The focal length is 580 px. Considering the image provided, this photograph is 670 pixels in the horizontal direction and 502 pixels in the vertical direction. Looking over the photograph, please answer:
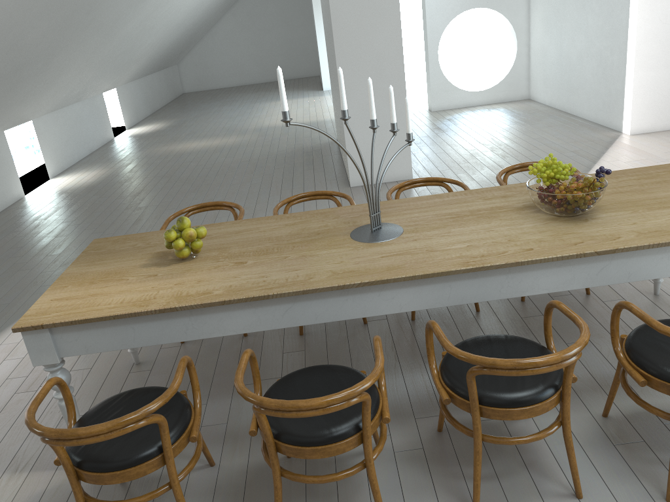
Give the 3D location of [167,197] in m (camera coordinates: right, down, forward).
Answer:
(-2.02, -0.44, 7.02)

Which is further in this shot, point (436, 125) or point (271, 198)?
point (436, 125)

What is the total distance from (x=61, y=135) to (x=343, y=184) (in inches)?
212

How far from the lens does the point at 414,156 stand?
292 inches

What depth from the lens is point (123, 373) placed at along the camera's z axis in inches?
135

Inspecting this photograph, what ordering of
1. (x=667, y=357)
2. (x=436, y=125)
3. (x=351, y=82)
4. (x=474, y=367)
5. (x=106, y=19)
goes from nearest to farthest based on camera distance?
1. (x=474, y=367)
2. (x=667, y=357)
3. (x=351, y=82)
4. (x=106, y=19)
5. (x=436, y=125)

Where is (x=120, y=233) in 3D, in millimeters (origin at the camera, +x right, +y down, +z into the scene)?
(-2193, -6, 5936)

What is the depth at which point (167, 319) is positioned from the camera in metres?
2.43

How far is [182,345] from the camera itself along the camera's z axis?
3.66 m

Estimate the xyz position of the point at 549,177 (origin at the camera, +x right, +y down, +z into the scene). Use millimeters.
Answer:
(1036, -271, 2796)

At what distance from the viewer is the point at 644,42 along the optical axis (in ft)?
22.1

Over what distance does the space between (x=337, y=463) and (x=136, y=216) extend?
183 inches

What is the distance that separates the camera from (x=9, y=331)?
13.6ft

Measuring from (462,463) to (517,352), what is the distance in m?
0.55

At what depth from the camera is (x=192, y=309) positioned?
95.3 inches

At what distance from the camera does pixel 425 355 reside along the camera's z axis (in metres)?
3.24

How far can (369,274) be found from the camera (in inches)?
95.6

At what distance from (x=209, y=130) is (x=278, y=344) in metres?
8.43

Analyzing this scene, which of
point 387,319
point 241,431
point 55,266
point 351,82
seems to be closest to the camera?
point 241,431

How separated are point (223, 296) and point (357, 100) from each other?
13.7 feet

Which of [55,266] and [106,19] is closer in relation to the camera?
[55,266]

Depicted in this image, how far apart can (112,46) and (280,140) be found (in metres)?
2.93

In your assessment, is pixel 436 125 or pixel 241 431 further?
pixel 436 125
